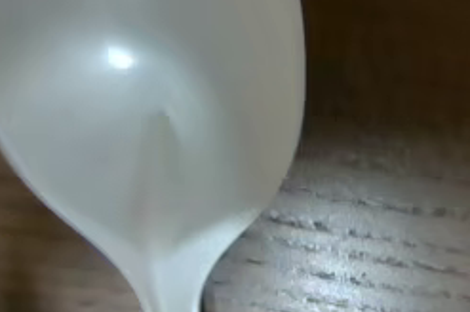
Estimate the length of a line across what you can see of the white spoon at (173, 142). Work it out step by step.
Real size ≈ 3.8 cm
Opposite edges: (10, 162), (299, 128)
Size in the image = √((299 − 10)² + (162 − 128)²) = 291 px
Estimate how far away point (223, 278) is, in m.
0.093
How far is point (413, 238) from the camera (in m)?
0.091
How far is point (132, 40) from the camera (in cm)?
7.5
